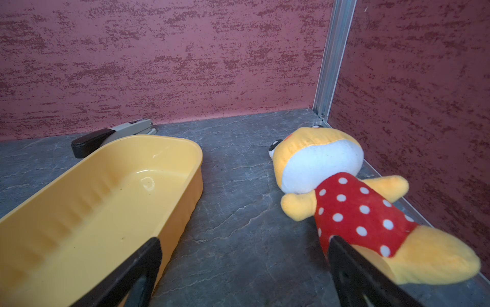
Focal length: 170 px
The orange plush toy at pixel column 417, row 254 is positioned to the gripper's right.
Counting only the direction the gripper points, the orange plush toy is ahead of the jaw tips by 0.7 inches.
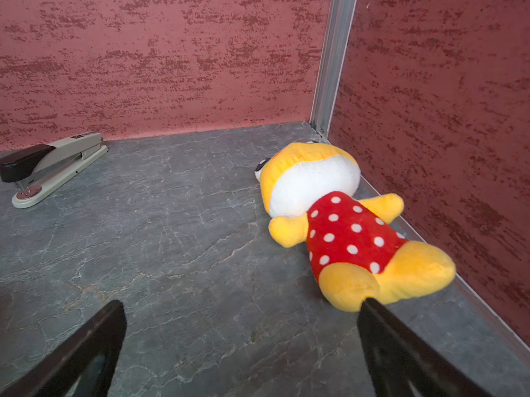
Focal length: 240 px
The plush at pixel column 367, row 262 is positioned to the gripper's right.
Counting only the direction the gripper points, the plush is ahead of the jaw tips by 3.1 inches.
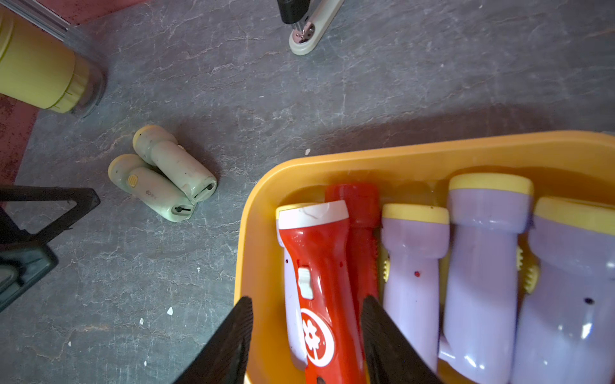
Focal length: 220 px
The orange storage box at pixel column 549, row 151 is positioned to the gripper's right.
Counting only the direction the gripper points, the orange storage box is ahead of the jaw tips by 2.1 inches.
